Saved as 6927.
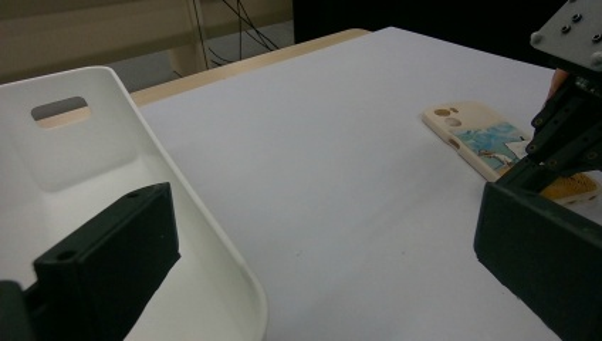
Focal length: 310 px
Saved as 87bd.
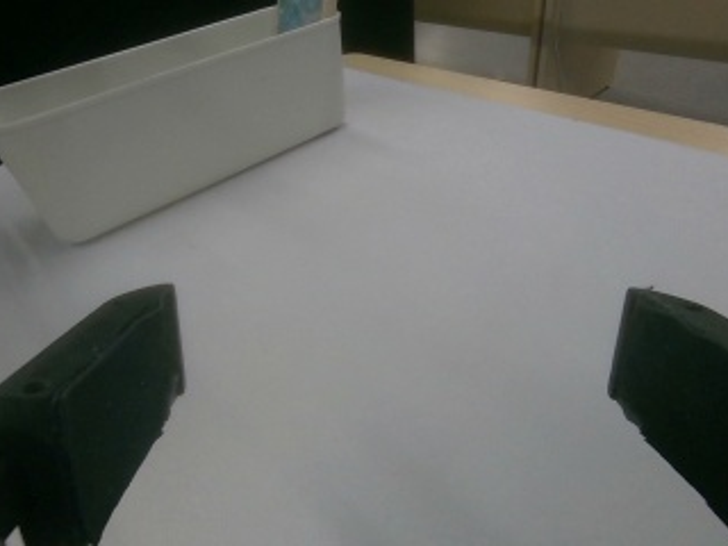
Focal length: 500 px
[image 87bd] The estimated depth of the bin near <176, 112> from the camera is 0.35 m.
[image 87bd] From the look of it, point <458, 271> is 0.29 m from the camera.
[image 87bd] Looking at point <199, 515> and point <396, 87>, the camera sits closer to point <199, 515>.
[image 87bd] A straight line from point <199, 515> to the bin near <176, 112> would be 0.27 m long.
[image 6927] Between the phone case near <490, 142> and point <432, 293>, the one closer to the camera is point <432, 293>.
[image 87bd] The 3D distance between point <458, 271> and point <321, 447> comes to 0.13 m.
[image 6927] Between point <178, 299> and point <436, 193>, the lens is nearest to point <178, 299>.
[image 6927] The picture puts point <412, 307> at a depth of 0.20 m.
